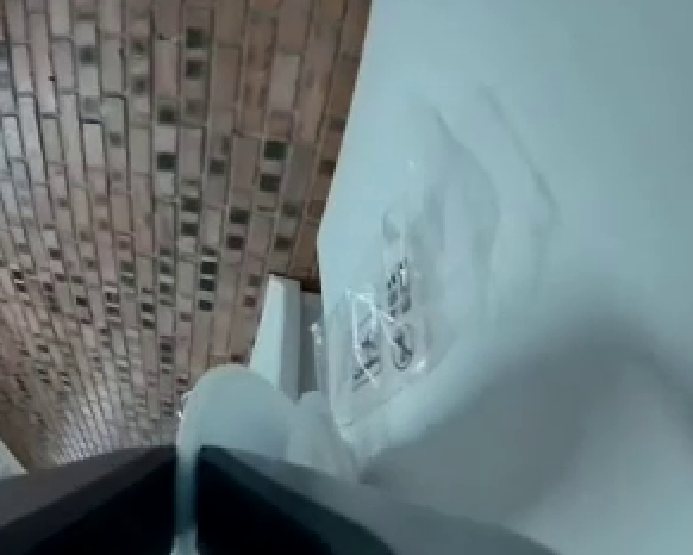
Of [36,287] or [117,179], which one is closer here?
[117,179]

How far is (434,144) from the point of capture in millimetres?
325

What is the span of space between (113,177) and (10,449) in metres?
2.649

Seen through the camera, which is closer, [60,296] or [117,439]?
[60,296]

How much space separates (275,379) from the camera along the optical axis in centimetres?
70.3

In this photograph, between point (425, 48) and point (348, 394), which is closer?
point (425, 48)

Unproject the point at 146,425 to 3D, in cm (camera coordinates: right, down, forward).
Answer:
(-87.3, 70.9, 141.6)

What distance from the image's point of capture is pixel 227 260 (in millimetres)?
893

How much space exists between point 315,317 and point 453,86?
0.657 meters

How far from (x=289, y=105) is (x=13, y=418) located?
2292 millimetres

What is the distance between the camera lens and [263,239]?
867mm

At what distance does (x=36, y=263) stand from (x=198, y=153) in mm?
661

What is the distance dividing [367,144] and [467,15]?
271mm

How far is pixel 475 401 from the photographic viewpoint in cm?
21.1

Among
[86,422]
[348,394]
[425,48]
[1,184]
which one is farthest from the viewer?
[86,422]

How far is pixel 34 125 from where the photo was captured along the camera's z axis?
0.579 meters

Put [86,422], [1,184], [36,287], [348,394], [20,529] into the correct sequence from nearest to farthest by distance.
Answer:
[20,529]
[348,394]
[1,184]
[36,287]
[86,422]

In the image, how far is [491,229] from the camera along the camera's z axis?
234 mm

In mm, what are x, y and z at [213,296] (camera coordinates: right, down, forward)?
(-366, 55, 964)

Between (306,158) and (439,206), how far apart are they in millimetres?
515

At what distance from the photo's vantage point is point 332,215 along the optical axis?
70.1 cm

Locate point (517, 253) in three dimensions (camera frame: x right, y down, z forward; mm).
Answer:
(95, -12, 207)

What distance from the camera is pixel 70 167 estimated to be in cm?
66.4
